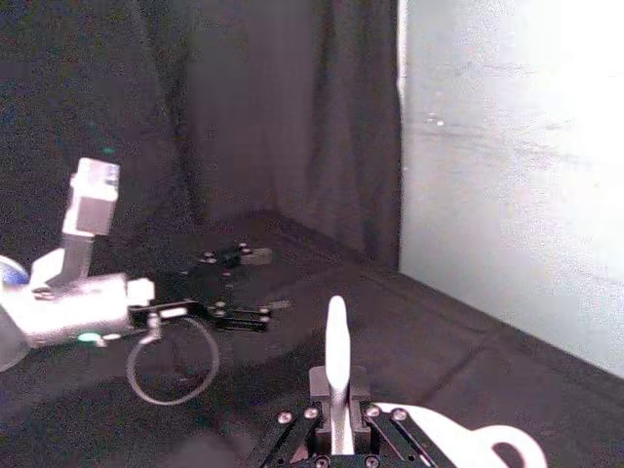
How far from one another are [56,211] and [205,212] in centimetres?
28.2

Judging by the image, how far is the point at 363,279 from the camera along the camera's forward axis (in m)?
0.607

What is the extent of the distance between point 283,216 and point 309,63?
334 mm

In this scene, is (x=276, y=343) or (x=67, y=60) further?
(x=67, y=60)

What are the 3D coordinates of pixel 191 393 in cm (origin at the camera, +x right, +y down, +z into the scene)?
(-12.7, 16.9, 40.5)

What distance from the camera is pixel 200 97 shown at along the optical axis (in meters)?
0.754

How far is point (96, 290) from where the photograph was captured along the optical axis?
34.6 cm

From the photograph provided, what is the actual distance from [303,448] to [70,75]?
73.5cm

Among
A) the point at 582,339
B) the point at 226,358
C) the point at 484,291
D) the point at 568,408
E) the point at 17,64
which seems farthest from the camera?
the point at 484,291

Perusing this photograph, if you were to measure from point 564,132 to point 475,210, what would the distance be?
0.738 feet

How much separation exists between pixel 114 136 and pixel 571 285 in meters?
0.885

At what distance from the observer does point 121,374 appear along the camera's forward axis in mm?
447

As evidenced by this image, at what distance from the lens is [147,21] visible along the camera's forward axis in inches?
26.03

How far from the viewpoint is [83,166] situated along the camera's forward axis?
27.2 cm

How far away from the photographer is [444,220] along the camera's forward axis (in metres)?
0.883

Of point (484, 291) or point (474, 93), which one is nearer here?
point (474, 93)

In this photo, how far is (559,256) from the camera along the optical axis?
0.702 m

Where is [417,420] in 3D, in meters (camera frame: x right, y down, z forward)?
(0.085, 0.149, 0.305)

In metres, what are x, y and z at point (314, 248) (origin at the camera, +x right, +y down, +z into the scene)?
(0.006, 0.025, 0.722)

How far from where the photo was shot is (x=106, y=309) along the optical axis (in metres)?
0.345

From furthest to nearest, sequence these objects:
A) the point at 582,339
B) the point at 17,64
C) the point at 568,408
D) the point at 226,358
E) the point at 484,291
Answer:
the point at 484,291 > the point at 582,339 > the point at 17,64 > the point at 226,358 > the point at 568,408

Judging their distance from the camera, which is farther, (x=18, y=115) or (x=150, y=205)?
(x=150, y=205)

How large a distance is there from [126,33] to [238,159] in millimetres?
306
